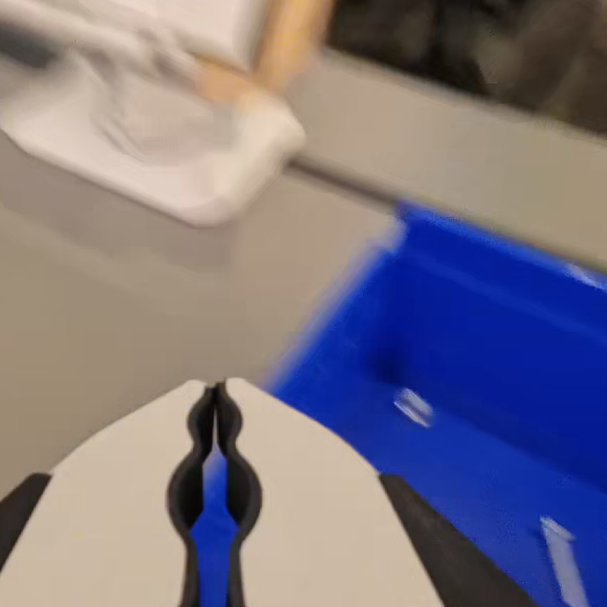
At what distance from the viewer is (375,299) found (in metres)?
0.31

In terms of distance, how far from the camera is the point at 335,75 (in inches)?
24.02

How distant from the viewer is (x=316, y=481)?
0.09 meters

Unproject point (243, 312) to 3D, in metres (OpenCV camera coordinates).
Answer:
(-0.045, 0.011, 0.394)

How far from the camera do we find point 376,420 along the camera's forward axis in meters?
0.34

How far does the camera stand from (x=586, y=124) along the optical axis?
6.505 feet

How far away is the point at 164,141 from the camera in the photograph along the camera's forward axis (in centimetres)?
49.8

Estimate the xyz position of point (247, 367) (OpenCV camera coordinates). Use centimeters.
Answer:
(-3.9, 4.6, 36.3)

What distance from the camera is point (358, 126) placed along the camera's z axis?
21.90 inches

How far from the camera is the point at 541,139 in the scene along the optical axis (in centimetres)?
56.9

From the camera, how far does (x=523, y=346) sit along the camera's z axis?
32.6 cm

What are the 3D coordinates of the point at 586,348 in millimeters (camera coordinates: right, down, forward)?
(141, 29, 310)
